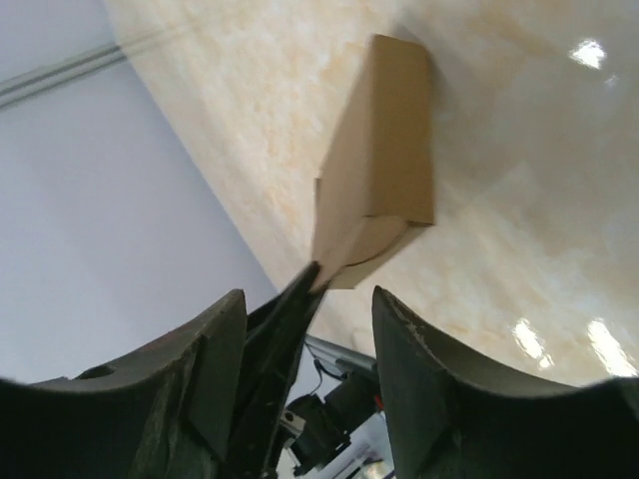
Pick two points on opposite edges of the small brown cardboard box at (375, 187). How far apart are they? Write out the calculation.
True size ≈ 10.1 cm
Edges: (371, 272), (383, 36)
Apparent size = √((383 − 371)² + (272 − 36)²) = 236 px
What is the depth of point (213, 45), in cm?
36.7
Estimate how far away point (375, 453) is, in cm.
83.2
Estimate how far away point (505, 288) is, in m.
0.212
